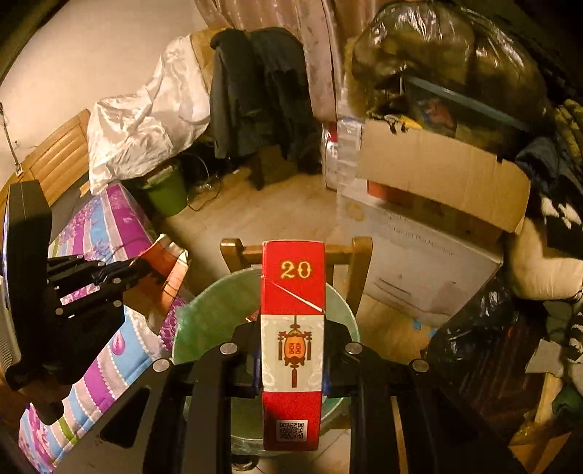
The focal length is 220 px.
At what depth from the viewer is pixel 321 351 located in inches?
3.22

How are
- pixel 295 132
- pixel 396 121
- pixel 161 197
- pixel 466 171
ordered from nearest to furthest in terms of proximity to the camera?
pixel 466 171 → pixel 396 121 → pixel 295 132 → pixel 161 197

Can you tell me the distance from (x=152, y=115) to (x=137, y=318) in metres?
1.405

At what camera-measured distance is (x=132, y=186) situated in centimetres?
112.4

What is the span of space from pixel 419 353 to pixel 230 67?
145.3 cm

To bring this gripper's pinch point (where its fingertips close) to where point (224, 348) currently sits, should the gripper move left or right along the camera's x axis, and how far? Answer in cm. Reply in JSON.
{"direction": "left", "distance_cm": 2.8}

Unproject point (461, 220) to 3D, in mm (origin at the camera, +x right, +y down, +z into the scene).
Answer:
(425, -71, 437)

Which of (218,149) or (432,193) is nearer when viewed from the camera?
(432,193)

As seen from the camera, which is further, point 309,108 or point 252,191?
point 252,191

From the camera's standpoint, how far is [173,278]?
19.8 centimetres

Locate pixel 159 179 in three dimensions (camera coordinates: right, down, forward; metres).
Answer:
(-0.817, -0.430, 1.168)

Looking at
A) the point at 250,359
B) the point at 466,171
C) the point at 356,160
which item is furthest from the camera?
the point at 356,160

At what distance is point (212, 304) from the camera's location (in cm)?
33.2

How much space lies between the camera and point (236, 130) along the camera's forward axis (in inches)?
40.55

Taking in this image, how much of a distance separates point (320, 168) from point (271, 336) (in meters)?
1.517

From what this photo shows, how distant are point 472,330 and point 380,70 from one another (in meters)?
0.657

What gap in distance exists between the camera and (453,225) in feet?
1.513

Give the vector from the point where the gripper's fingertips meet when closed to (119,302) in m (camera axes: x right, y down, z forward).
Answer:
(-0.134, 0.004, 0.004)

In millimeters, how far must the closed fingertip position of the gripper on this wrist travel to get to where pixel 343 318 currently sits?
186

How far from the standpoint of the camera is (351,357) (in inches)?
3.10

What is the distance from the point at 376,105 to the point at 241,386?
81.0 cm

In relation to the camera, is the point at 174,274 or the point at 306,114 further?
the point at 306,114

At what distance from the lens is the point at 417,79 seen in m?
0.270

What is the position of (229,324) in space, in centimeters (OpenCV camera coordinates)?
(-10.7, 13.2, 36.6)

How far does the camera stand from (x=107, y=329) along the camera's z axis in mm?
109

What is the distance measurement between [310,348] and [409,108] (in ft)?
1.789

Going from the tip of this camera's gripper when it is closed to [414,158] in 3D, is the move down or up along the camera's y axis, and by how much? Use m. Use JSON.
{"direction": "up", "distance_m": 0.215}
